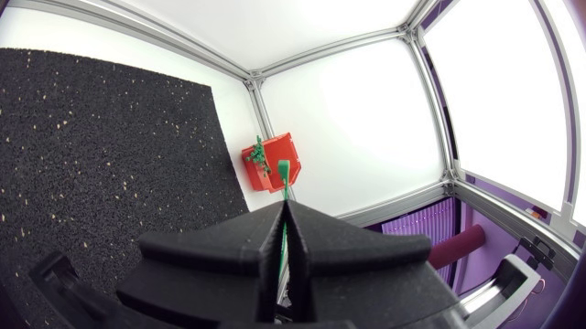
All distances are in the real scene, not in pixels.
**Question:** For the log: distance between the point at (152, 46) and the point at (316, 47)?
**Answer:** Measured in 3D, the distance from the point at (152, 46) to the point at (316, 47) is 25.4 in.

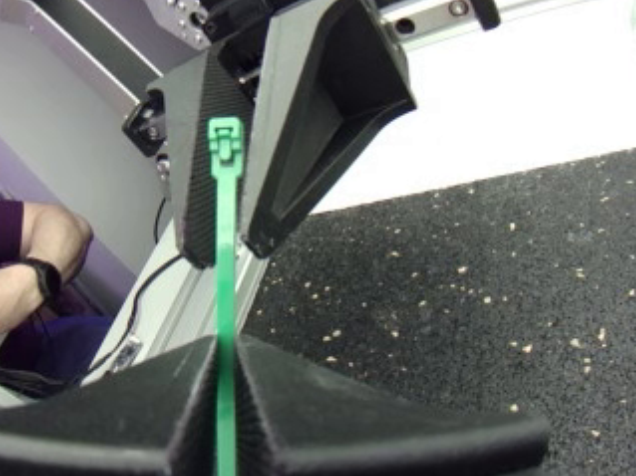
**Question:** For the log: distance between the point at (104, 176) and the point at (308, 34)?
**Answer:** Measured in 3D, the distance from the point at (104, 176) to the point at (308, 34) is 55.8 in.

